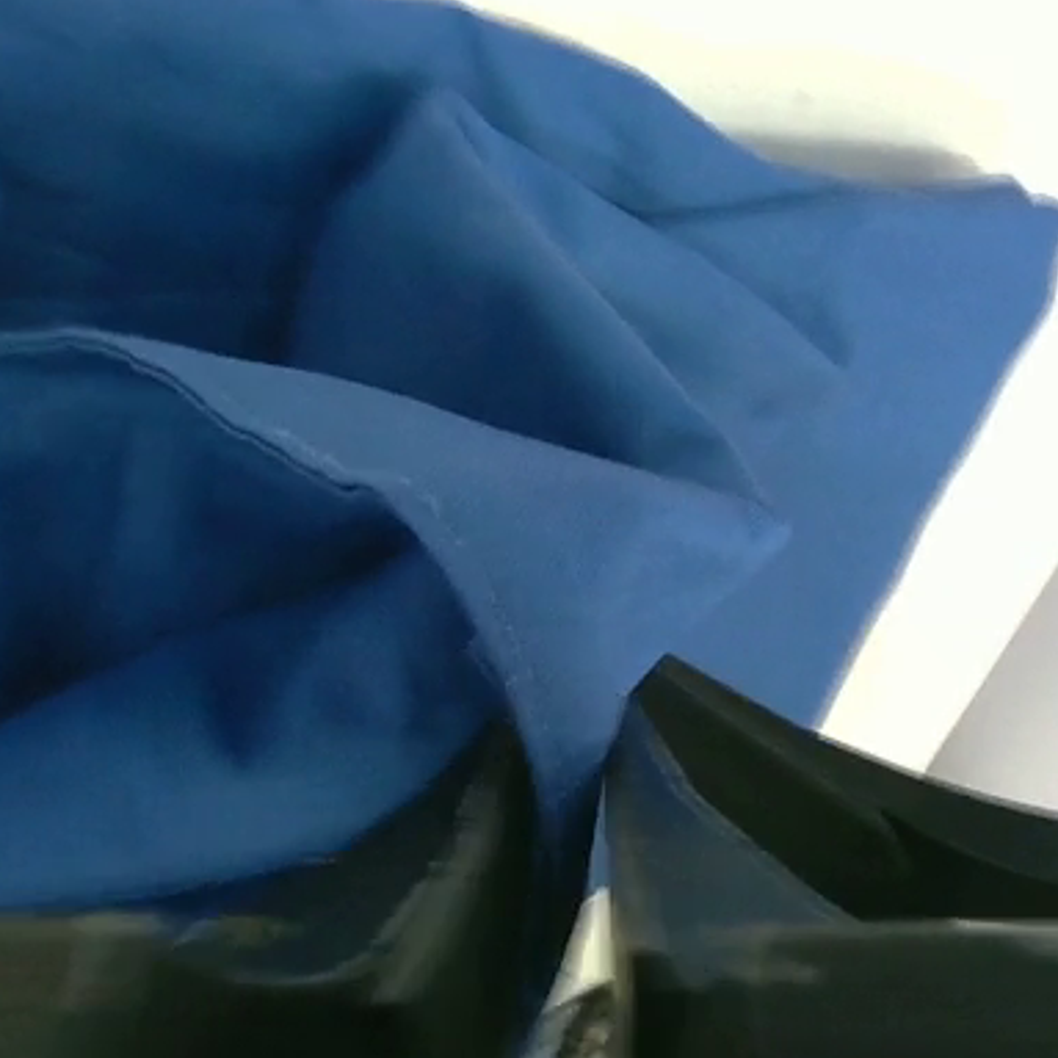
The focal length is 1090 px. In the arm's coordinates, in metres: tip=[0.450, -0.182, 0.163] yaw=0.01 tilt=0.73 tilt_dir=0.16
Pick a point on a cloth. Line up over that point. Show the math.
Cloth: at (484, 462)
Where the gripper would land: (160, 328)
Offset right in the image ~ 0.000 m
Offset up in the image ~ 0.035 m (measured in the arm's xy plane; from this camera angle, the point appears below the landing spot)
Image right, in the arm's axes = (cos(yaw), sin(yaw)) = (cos(0.01), sin(0.01)) = (1.000, 0.010)
Image up, in the arm's axes = (-sin(yaw), cos(yaw)) = (-0.010, 1.000)
Move = offset right * image right + offset up * image up = 0.000 * (1.000, 0.010) + 0.035 * (-0.010, 1.000) = (0.000, 0.035) m
New position = tip + move = (0.450, -0.182) + (0.000, 0.035) = (0.450, -0.147) m
Distance to move = sqrt(0.000**2 + 0.035**2) = 0.035 m
Lined up before the move (within 0.02 m)? 0.035 >= 0.02, so no
